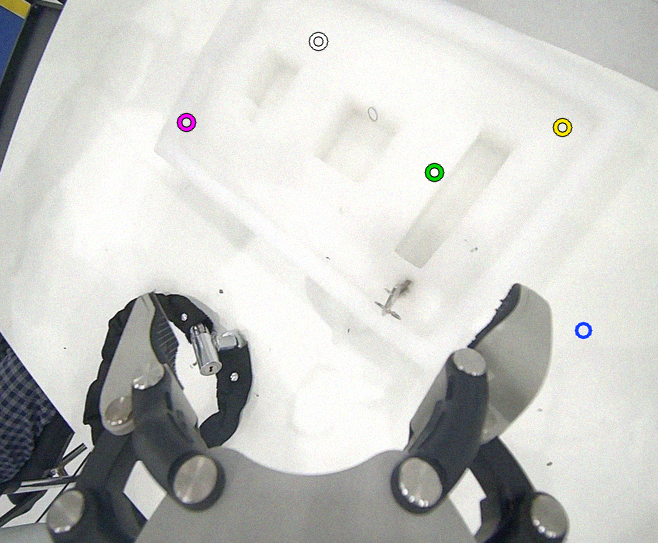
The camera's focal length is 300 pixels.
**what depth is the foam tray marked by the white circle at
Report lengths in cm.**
22.6

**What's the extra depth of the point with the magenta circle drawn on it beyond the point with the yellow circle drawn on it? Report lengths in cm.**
7.8

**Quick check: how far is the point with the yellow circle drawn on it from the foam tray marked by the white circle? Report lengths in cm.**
18.4

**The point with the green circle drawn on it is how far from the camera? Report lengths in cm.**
20.7

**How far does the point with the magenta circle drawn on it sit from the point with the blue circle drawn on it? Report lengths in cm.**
36.0

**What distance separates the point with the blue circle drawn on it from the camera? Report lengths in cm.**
20.4

